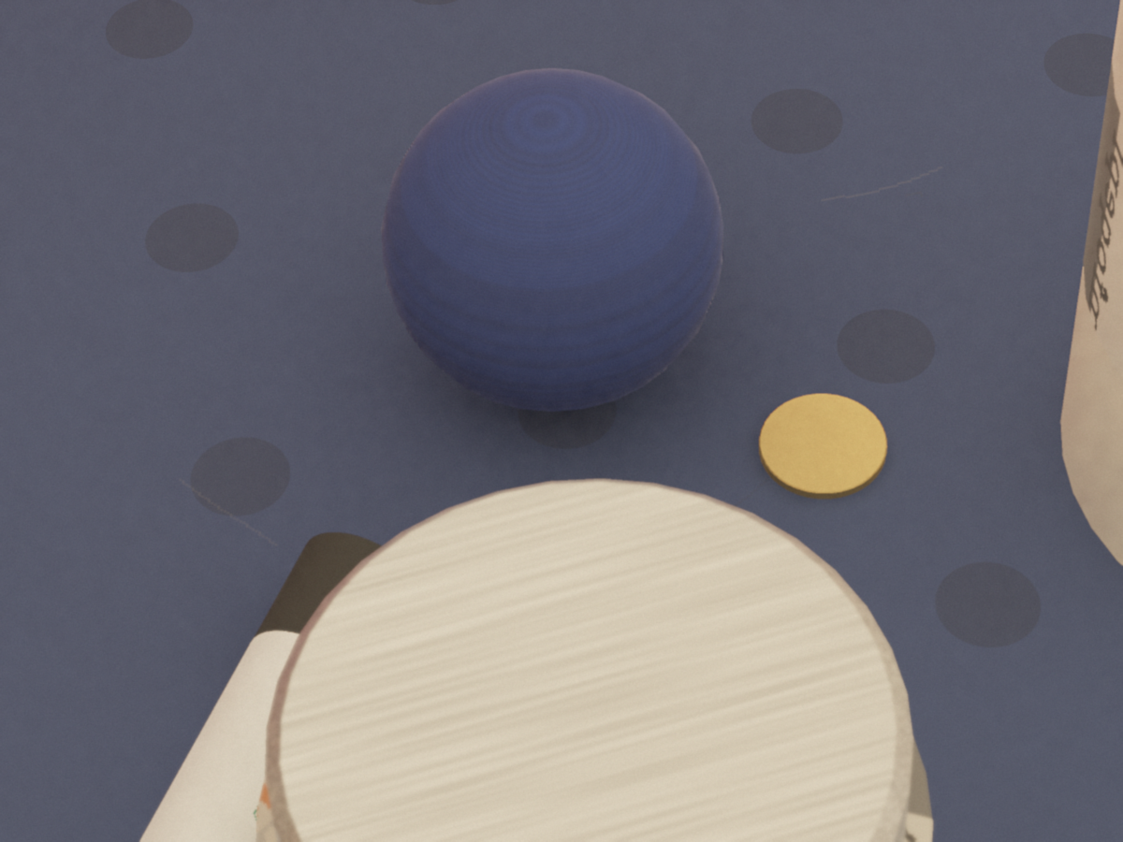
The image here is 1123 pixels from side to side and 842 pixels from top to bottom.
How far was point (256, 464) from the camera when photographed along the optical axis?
1.643 ft

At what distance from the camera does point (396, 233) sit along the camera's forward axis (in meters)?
0.479

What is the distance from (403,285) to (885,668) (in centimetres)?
15.8

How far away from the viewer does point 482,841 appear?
33.1cm

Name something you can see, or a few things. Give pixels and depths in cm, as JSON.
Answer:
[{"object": "coin", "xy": [823, 446], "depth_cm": 49.6}]

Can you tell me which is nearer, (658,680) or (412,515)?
(658,680)

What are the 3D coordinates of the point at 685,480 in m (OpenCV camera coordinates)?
(0.021, 0.010, 0.495)

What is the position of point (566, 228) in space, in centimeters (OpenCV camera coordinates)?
(0.1, -3.0, 46.4)

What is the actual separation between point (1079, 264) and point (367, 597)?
0.210 m

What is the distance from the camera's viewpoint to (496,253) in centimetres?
46.5

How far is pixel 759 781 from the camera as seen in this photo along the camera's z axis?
0.335 meters

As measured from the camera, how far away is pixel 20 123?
0.555 meters

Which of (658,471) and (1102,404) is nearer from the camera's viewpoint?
(1102,404)

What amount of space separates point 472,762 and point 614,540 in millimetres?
35

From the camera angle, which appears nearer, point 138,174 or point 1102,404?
point 1102,404

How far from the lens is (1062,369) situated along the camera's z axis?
0.507 metres

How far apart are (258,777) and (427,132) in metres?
0.112

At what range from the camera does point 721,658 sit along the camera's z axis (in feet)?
1.134
